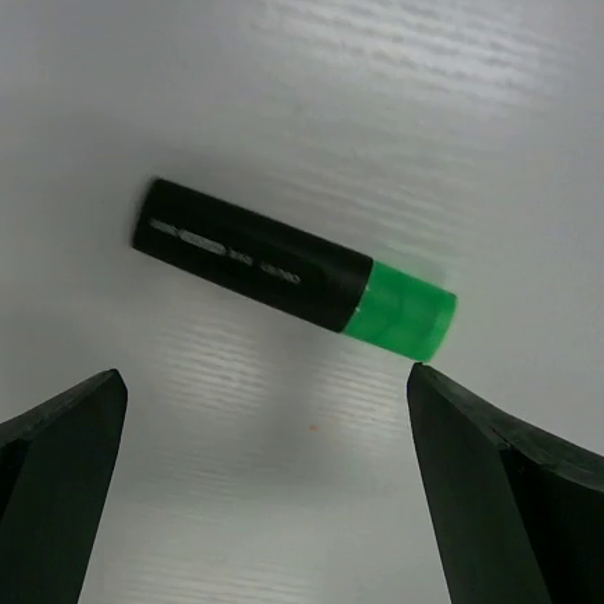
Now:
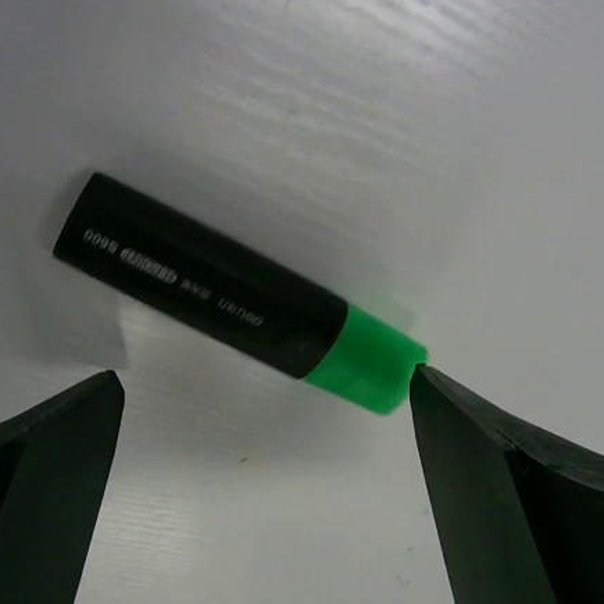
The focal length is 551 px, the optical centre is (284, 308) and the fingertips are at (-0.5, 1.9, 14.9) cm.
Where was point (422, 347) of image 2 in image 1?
[452, 295]
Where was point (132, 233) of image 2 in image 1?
[187, 219]
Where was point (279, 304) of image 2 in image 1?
[311, 263]
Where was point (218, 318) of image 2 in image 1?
[263, 281]
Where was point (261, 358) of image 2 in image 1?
[305, 318]
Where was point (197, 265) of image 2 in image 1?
[241, 239]
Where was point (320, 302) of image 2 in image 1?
[345, 259]
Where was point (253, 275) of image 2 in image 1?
[286, 243]
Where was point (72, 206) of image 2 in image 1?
[142, 205]
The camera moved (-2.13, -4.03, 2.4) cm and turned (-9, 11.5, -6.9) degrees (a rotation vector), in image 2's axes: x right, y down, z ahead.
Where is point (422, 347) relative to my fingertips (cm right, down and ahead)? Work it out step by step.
Match in image 1: (452, 295)
Lens distortion: small
Corrected for the turn = (452, 295) rotated by (9, -11.5, 6.9) degrees = (344, 223)
Shift in y = 223 - 347 = -124 px
Pixels from centre = 223 - 308 = -85 px
Depth = (focal length * move down - pixels from centre * move ahead) / shift = (551 * (-4.03) - (-85) * 2.4) / (-124) = (-2220.53 - (-204)) / (-124) = -2016.53 / (-124) = 16.3 cm
Right of the camera = (x - centre x) * depth / focal length = (422 - 284) * 16.3 / 551 = 4.1 cm
Down from the camera = (y - centre y) * depth / focal length = (347 - 308) * 16.3 / 551 = 1.2 cm
From the fingertips = (right, down, depth) - fingertips = (4.1, 1.2, 16.3) - (-0.5, 1.9, 14.9) = (4.6, -0.7, 1.4) cm
If I closed now, would that point be between the fingertips? maybe
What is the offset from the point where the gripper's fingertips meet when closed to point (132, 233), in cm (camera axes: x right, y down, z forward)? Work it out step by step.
Match in image 1: (187, 219)
Lens distortion: small
Corrected for the turn = (187, 219) rotated by (9, -11.5, 6.9) degrees = (79, 100)
Shift in y = 100 - 233 = -133 px
Pixels from centre = 100 - 308 = -208 px
Depth = (focal length * move down - pixels from centre * move ahead) / shift = (551 * (-4.03) - (-208) * 2.4) / (-133) = (-2220.53 - (-499.2)) / (-133) = -1721.33 / (-133) = 12.9 cm
Right of the camera = (x - centre x) * depth / focal length = (132 - 284) * 12.9 / 551 = -3.6 cm
Down from the camera = (y - centre y) * depth / focal length = (233 - 308) * 12.9 / 551 = -1.8 cm
From the fingertips = (right, down, depth) - fingertips = (-3.6, -1.8, 12.9) - (-0.5, 1.9, 14.9) = (-3.1, -3.7, -2.0) cm
If I closed now, would that point be between the fingertips? no
